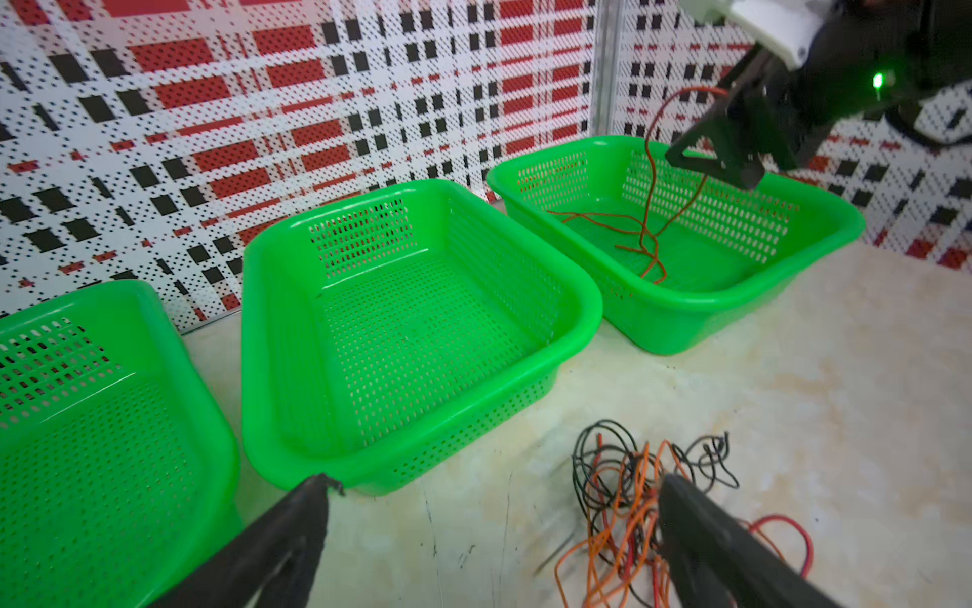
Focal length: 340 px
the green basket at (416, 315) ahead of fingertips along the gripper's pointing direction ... 0.303 m
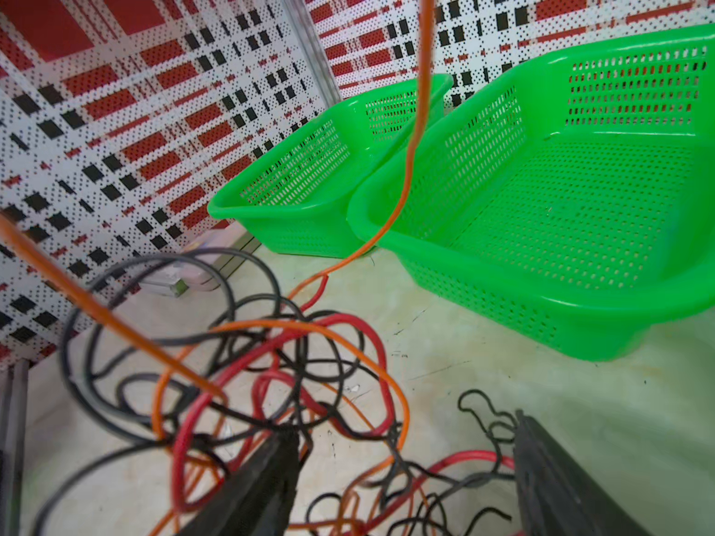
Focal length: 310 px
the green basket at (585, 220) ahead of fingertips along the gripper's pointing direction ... 0.231 m
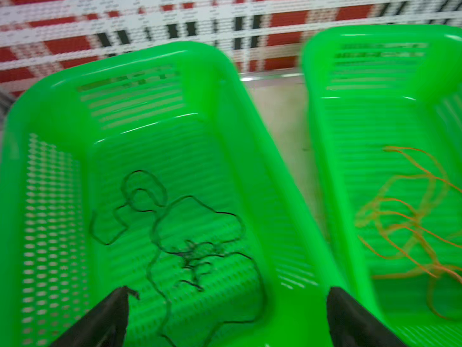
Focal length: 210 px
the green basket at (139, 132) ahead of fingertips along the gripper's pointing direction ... 0.270 m
